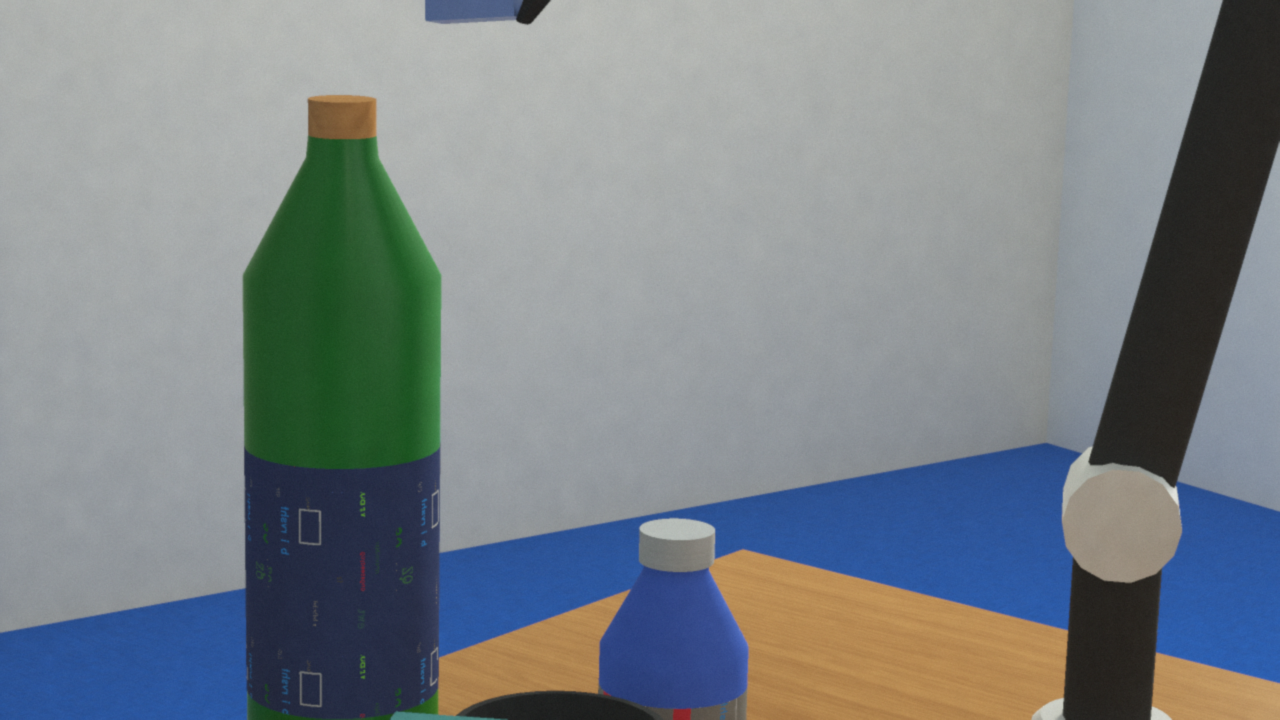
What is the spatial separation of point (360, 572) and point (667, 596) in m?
0.175

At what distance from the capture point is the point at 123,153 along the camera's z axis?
3994 mm

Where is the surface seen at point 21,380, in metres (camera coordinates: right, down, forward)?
(-1.009, 0.033, 3.962)

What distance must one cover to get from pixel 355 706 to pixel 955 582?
3.427 meters

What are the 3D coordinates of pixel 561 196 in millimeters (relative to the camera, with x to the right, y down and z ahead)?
(-147, -306, 4537)

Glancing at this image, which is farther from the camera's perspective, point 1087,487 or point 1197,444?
point 1197,444

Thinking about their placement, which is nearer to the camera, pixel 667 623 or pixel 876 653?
pixel 667 623

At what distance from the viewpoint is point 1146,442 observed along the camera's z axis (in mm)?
1068

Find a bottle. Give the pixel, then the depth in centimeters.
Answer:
[342, 440], 105.2 centimeters

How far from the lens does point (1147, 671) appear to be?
1.099 m

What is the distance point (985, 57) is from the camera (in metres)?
5.123

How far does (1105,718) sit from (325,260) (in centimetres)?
40.6

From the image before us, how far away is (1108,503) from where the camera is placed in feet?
3.506

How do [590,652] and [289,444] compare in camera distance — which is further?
[590,652]

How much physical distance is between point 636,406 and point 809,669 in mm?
3463

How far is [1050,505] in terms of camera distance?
4.949 metres

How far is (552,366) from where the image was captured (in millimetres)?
4598

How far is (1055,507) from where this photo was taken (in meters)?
4.935
